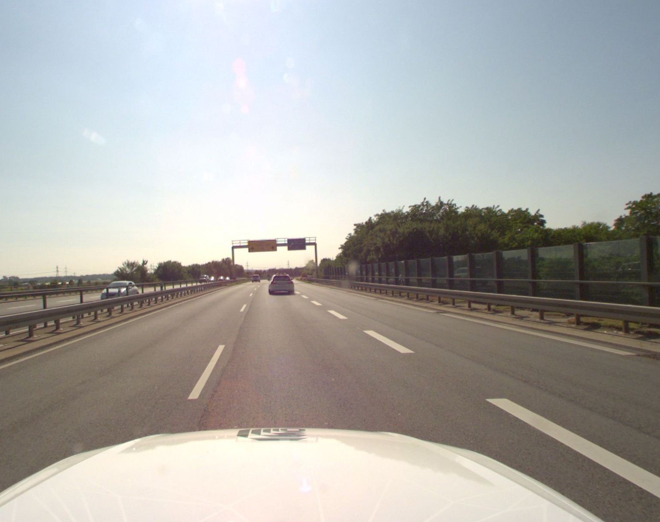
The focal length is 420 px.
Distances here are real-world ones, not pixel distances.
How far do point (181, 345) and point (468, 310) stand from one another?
10743mm

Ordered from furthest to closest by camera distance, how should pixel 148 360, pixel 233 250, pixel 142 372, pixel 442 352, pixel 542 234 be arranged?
pixel 233 250 → pixel 542 234 → pixel 442 352 → pixel 148 360 → pixel 142 372

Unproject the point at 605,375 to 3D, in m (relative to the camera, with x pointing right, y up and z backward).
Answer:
(3.80, -1.61, -6.55)

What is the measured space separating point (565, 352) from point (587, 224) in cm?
9093

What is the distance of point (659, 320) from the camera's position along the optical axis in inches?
343

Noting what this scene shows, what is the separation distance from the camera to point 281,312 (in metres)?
16.4

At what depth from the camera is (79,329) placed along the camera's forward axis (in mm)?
10772

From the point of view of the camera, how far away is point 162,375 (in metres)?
6.11

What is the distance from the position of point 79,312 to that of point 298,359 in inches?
295

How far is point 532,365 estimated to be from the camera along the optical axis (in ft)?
23.5

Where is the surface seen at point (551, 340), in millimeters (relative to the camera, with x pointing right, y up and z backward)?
(4522, -1655, -9566)

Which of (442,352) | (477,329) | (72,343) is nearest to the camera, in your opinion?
(442,352)

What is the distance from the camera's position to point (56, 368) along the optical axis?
254 inches

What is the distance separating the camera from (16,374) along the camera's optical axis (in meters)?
5.90

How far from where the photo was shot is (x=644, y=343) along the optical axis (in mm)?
8811

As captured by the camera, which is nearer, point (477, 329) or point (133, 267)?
point (477, 329)

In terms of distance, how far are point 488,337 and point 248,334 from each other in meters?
5.55

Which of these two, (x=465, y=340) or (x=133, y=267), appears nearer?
(x=465, y=340)

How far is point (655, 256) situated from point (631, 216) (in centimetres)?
7413

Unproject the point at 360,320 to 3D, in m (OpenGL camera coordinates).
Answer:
(0.87, -1.88, -13.53)

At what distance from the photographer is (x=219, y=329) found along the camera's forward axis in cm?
1127

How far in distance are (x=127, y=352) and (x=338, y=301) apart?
15255mm

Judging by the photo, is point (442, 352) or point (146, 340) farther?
point (146, 340)
